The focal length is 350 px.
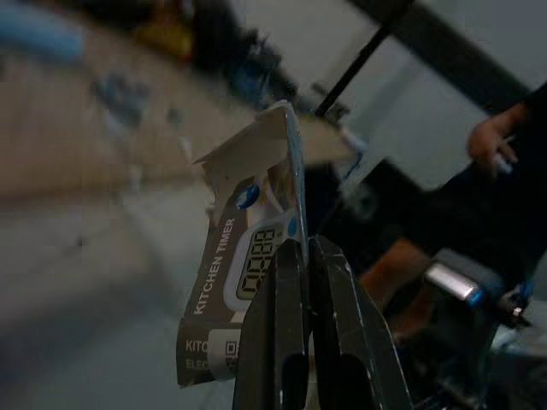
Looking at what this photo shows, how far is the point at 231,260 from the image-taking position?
0.446ft

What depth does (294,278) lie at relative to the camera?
0.275 feet

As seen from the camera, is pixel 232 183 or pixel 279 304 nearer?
pixel 279 304

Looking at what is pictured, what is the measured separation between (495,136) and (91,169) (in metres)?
1.015

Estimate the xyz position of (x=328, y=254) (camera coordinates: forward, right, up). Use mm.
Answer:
(91, 14, -13)

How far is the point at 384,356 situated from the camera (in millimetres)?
66

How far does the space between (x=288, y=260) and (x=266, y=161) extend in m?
0.074

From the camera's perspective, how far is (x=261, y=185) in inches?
6.01

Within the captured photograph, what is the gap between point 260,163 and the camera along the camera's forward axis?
0.523 ft

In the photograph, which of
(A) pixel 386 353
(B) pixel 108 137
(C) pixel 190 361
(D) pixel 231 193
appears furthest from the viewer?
(B) pixel 108 137

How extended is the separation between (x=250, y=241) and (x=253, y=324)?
0.064 meters

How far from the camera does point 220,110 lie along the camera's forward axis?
0.545 meters

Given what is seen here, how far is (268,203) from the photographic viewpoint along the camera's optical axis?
14.3 centimetres

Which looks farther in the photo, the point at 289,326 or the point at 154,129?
the point at 154,129

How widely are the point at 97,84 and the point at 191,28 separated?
232 mm

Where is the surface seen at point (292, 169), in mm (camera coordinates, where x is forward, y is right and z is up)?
(131, 6, 13)

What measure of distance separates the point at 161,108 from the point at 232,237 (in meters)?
0.314

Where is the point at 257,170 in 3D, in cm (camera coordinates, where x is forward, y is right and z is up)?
(16.0, -0.9, 1.6)

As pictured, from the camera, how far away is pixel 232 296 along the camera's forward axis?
0.119 meters

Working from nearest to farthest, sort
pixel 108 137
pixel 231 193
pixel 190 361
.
pixel 190 361, pixel 231 193, pixel 108 137

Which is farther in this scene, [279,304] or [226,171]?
[226,171]

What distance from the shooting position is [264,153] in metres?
0.157

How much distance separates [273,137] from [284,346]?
0.102 m
